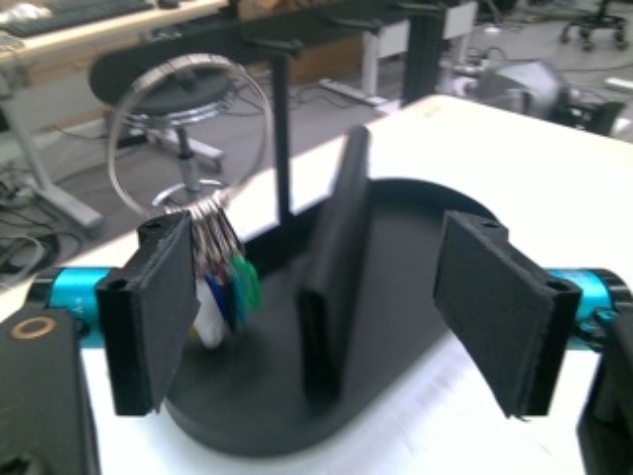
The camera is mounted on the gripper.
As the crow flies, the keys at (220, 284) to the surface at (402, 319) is 14 cm.
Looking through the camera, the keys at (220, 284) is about 26 cm away.
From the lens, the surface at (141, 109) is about 98 cm away.
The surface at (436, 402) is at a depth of 27 cm.
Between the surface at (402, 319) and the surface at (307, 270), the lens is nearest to the surface at (307, 270).
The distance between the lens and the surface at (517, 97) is 175 cm.
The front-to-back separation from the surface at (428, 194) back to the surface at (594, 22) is 259 cm.
